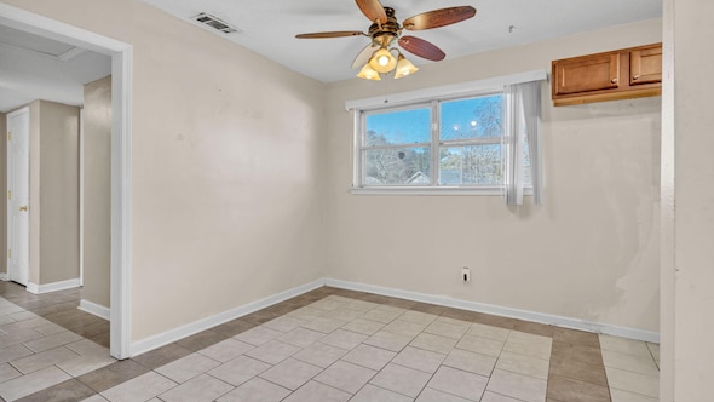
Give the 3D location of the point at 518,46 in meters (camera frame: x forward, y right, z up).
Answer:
(3.55, 1.56, 1.49)

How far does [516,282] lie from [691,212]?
3109 millimetres

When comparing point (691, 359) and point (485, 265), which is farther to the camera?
point (485, 265)

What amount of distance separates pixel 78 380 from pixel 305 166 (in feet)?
9.75

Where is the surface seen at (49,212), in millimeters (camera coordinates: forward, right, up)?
(4442, -3871, -144)

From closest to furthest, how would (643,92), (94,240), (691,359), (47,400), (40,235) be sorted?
1. (691,359)
2. (47,400)
3. (643,92)
4. (94,240)
5. (40,235)

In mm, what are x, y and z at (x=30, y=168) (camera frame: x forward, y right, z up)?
(4470, -4131, 406)

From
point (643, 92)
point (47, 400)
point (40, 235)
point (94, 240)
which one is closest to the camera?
point (47, 400)

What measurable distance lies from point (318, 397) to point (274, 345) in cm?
85

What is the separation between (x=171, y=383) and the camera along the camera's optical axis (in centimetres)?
230

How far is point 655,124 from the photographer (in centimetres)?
304

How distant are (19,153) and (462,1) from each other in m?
5.68

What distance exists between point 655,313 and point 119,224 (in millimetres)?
4305

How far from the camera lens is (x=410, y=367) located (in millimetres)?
2572

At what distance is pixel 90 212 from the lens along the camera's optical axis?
3.62 metres

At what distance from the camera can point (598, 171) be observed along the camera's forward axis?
3255 mm

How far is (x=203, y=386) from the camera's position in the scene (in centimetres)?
226

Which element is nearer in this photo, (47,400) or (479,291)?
(47,400)

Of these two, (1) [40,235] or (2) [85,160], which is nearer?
(2) [85,160]

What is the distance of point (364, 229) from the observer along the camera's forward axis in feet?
14.8

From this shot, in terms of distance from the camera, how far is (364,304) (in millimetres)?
4002

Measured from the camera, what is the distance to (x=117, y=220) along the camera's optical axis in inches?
104

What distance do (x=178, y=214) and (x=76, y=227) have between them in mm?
2774
